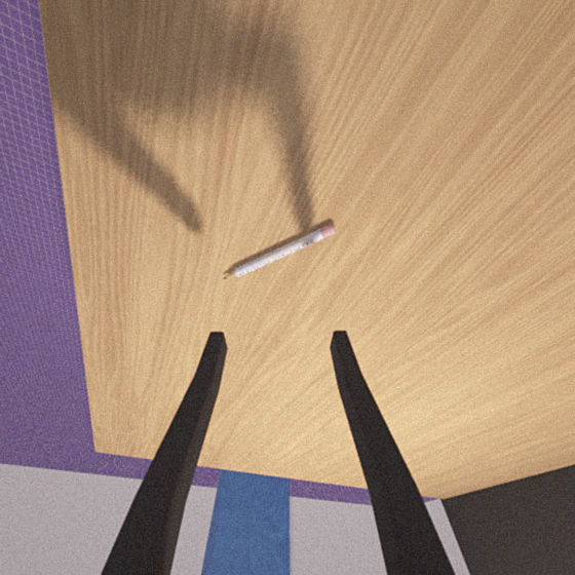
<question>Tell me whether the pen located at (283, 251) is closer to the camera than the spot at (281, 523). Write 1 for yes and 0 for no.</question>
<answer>1</answer>
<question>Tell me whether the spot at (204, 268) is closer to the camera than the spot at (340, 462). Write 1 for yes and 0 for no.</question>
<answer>1</answer>
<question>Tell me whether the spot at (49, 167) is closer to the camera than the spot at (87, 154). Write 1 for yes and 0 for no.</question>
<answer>0</answer>
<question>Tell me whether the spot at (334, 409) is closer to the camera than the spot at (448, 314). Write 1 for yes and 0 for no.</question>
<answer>0</answer>
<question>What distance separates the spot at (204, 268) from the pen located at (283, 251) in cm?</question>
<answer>7.3</answer>
